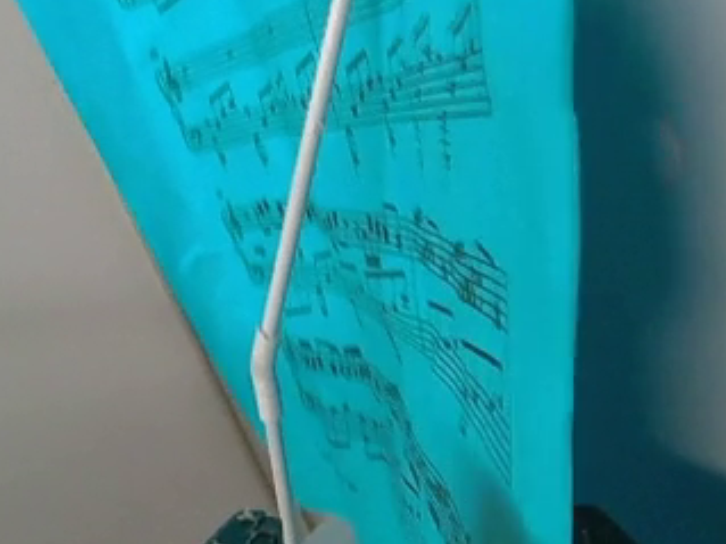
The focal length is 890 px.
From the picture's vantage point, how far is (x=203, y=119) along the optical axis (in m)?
0.220

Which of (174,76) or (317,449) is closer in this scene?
(174,76)

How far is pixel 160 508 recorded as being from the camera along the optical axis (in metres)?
0.756

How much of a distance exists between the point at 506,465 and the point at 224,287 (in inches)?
6.38

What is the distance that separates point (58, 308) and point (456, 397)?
62.4 centimetres

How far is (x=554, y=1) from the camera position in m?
0.071

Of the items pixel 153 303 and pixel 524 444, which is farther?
pixel 153 303

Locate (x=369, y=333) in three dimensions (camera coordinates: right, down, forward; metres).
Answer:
(0.002, 0.013, 0.191)

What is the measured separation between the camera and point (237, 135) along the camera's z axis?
211mm

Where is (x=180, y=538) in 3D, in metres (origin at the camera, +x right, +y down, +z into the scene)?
(-0.154, 0.226, 0.771)

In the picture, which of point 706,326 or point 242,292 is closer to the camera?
point 706,326

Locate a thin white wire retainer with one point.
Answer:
[331,46]

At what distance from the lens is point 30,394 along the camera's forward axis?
2.218 ft

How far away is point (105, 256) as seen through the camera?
2.374 ft

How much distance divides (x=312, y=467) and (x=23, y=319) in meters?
0.479

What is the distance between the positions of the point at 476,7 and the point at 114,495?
0.703m

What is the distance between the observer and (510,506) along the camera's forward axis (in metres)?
0.100

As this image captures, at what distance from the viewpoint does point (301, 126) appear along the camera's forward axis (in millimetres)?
182
